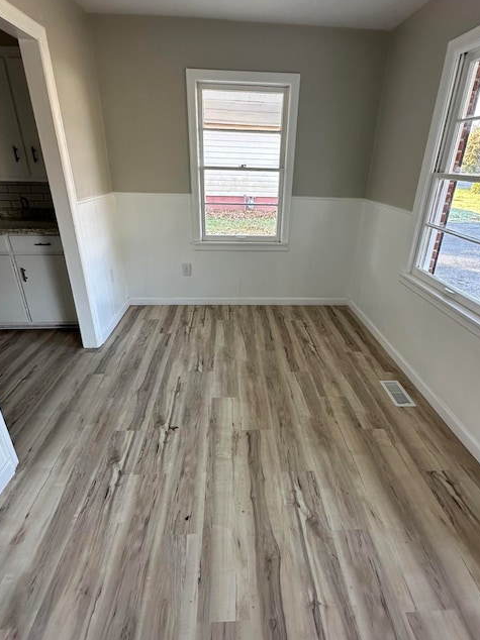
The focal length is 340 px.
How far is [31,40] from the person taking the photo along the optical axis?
6.50ft

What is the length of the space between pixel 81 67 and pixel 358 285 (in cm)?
299

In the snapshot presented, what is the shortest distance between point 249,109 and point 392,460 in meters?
2.99

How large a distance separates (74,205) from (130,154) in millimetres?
990

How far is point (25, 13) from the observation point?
189cm

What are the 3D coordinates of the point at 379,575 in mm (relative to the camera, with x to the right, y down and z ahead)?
(529, 968, 1245)

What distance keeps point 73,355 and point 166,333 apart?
750 mm

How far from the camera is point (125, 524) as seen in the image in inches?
56.4

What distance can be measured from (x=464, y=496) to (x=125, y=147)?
11.5ft

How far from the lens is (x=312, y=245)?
3454 millimetres

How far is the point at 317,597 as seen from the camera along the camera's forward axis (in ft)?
3.89

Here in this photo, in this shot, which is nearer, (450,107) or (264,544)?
(264,544)

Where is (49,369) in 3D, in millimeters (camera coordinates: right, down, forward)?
(-1385, 365, 2494)

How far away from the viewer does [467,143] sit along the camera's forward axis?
200cm

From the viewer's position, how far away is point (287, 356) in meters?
2.68

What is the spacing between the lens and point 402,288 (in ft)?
8.44

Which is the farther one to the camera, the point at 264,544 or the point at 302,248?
the point at 302,248

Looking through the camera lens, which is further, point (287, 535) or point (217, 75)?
point (217, 75)

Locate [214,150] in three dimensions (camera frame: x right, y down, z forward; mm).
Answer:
(-225, -1558, 3099)

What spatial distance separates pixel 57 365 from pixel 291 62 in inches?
122

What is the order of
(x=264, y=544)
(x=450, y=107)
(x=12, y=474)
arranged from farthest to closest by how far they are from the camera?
1. (x=450, y=107)
2. (x=12, y=474)
3. (x=264, y=544)

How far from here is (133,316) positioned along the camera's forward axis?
11.0 feet

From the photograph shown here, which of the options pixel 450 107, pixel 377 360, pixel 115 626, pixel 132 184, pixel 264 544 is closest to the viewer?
pixel 115 626
